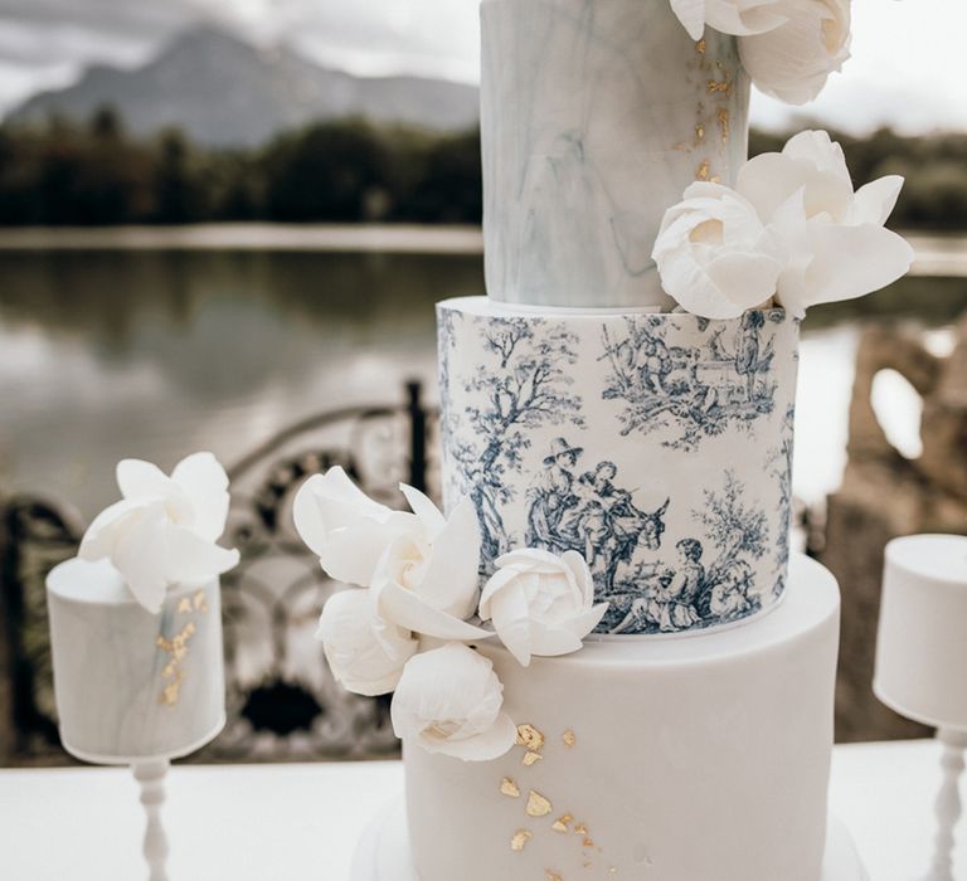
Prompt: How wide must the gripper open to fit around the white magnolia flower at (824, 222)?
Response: 68 millimeters

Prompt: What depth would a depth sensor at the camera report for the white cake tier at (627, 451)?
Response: 582 millimeters

